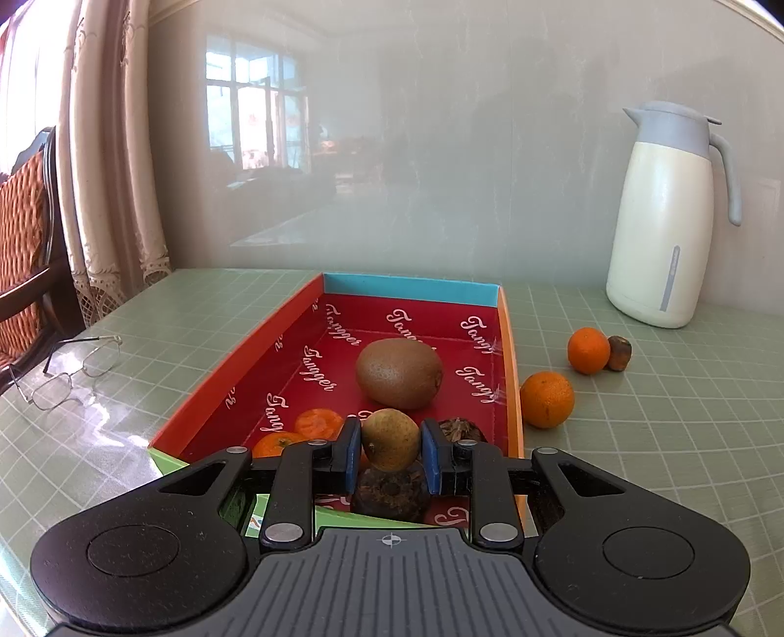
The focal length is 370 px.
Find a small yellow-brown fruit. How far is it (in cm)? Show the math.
Location: (389, 435)
Edges: (391, 408), (391, 471)
Span in the image = 471 - 408 = 63 px
Real span: about 2.4 cm
Depth = focal length * real span / span in the image = 370 * 2.4 / 63 = 14.1 cm
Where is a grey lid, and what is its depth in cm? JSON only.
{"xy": [671, 131], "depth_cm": 25.7}
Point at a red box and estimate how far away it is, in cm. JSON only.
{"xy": [289, 323], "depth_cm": 27.8}
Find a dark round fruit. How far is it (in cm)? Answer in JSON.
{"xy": [392, 492], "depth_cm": 16.1}
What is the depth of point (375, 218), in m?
0.51
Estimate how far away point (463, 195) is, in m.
0.46
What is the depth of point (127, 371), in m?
0.29
